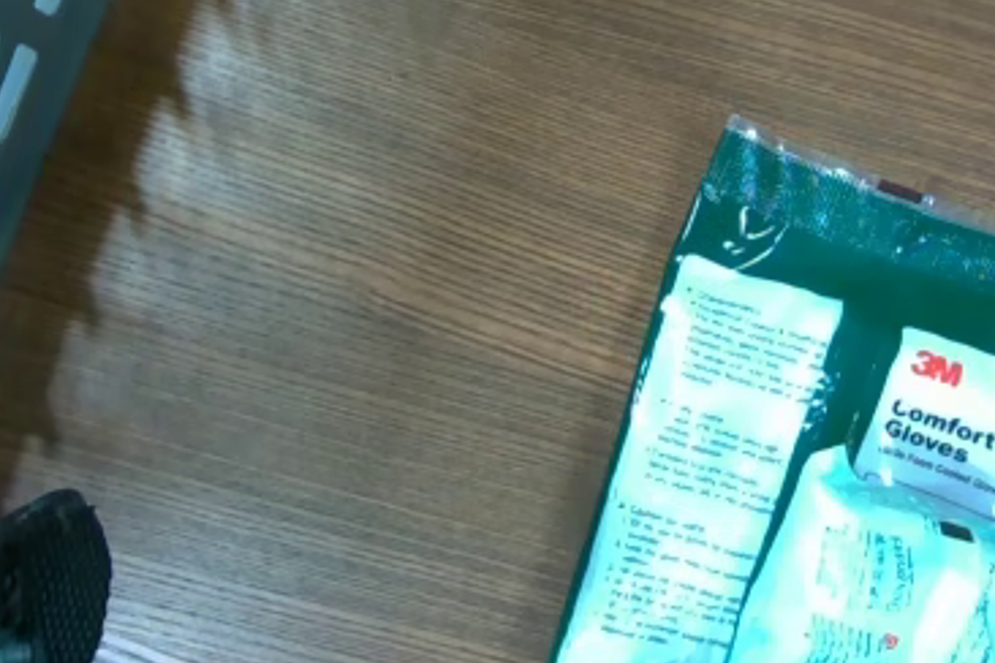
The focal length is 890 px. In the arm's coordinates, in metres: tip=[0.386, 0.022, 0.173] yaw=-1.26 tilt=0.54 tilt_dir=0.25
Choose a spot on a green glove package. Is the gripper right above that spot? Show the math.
Green glove package: pixel (857, 389)
Going straight down, the gripper lands at: (542, 383)
Gap right in the picture ≈ 0.096 m
Gap up in the picture ≈ -0.001 m
Picture right, in the arm's axes = (cos(yaw), sin(yaw)) = (cos(-1.26), sin(-1.26)) = (0.306, -0.952)
Picture up, in the arm's axes = (-sin(yaw), cos(yaw)) = (0.952, 0.306)
Move = gap right × picture right + gap up × picture up = 0.096 × (0.306, -0.952) + (-0.001) × (0.952, 0.306) = (0.028, -0.092) m
New position = tip + move = (0.386, 0.022) + (0.028, -0.092) = (0.414, -0.070) m
Length of the move = √(0.028² + (-0.092)²) = 0.096 m
Lined up (within 0.02 m)? 0.096 ≥ 0.02, so no
